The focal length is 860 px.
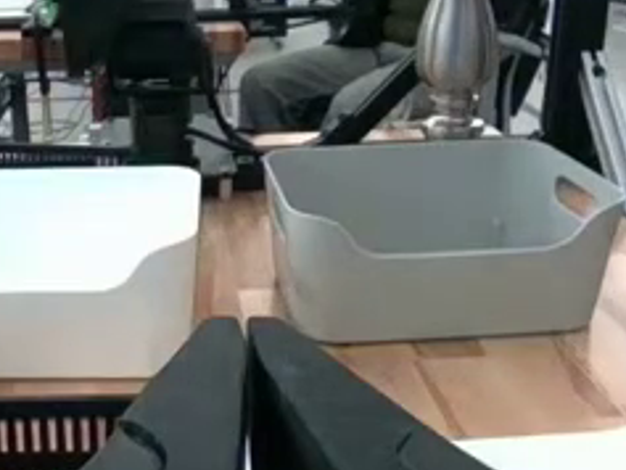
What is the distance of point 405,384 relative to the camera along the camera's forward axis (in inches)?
18.86

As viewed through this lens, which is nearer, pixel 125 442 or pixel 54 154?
pixel 125 442

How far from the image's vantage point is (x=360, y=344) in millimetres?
517

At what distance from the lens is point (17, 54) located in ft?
5.714

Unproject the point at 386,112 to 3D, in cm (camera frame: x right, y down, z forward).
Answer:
(6.3, -11.1, 78.5)

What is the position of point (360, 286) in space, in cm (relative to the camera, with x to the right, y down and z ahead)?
(2.5, 2.9, 49.4)

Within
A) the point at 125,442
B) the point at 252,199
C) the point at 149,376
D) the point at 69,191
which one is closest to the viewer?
the point at 125,442

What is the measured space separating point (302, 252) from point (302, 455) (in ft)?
1.369

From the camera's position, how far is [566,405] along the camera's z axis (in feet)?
1.529

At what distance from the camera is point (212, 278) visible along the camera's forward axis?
23.55 inches

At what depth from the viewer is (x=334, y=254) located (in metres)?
0.485

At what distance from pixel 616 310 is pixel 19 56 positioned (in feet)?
4.879

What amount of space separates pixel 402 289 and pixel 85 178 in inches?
8.64

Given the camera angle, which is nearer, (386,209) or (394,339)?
(394,339)

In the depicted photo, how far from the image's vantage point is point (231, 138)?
777 mm

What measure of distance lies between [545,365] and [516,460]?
6.86 inches

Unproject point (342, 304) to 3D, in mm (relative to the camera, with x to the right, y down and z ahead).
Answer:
(15, 40, 500)

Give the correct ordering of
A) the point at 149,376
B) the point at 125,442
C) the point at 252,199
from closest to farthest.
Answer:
the point at 125,442 < the point at 149,376 < the point at 252,199

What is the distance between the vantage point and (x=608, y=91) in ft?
2.574

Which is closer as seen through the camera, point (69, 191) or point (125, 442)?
point (125, 442)

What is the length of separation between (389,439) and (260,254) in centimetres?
57.0

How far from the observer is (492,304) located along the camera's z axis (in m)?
0.519

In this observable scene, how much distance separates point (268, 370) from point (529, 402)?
40.3cm
